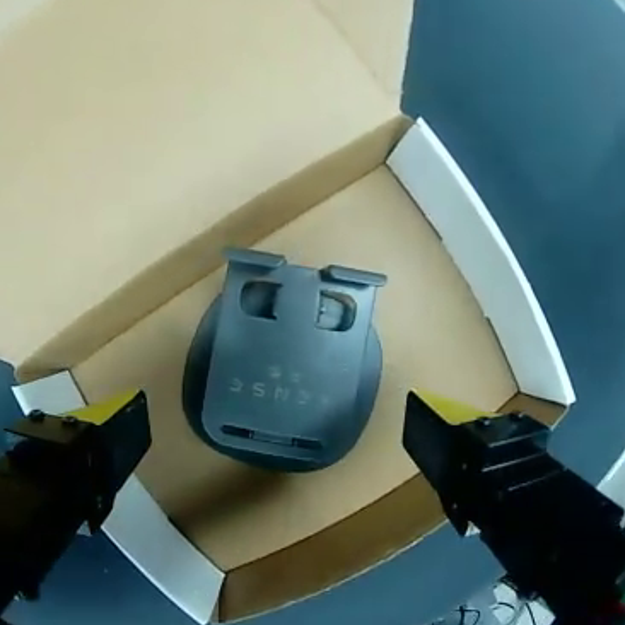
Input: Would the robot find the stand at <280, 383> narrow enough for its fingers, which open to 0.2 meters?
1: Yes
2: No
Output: 1: Yes
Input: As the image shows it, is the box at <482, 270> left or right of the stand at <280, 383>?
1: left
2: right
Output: 2: right
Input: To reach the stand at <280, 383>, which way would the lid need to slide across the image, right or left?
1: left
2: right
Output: 2: right
